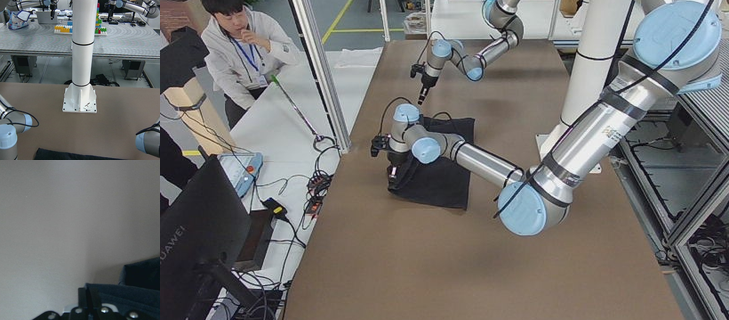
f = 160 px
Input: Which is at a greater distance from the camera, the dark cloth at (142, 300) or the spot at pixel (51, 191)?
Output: Comparing the spot at pixel (51, 191) and the dark cloth at (142, 300), the more distant object is the spot at pixel (51, 191).
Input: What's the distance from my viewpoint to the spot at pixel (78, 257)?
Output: The camera sees the spot at pixel (78, 257) at a depth of 10.8 in.
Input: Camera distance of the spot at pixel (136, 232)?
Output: Relative to the camera, the spot at pixel (136, 232) sits at a depth of 10.9 in.
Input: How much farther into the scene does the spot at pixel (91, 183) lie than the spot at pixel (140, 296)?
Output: Along the optical axis, the spot at pixel (91, 183) is offset behind the spot at pixel (140, 296) by 4.3 in.
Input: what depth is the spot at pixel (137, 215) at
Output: Looking through the camera, the spot at pixel (137, 215) is about 11.1 in away.
